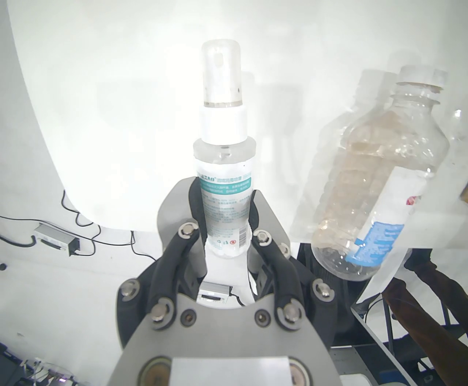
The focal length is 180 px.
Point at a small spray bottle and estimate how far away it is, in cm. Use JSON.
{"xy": [225, 152], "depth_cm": 9.9}
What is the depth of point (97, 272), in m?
1.247
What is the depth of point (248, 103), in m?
0.150
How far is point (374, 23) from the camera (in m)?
0.115
